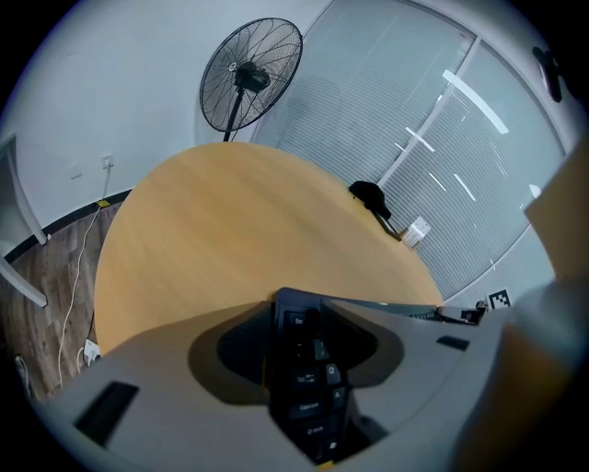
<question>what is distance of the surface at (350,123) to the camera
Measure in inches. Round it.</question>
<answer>Somewhere near 27 in.</answer>
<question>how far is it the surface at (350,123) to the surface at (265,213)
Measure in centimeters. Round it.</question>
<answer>Straight line: 90 cm.</answer>
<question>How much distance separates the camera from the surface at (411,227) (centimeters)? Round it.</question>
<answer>It's about 53 cm away.</answer>
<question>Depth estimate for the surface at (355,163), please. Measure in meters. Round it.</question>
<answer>Roughly 0.77 m from the viewpoint.</answer>
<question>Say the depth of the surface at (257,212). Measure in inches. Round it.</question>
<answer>It's 8 in away.</answer>
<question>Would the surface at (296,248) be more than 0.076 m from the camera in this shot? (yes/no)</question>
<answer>Yes</answer>
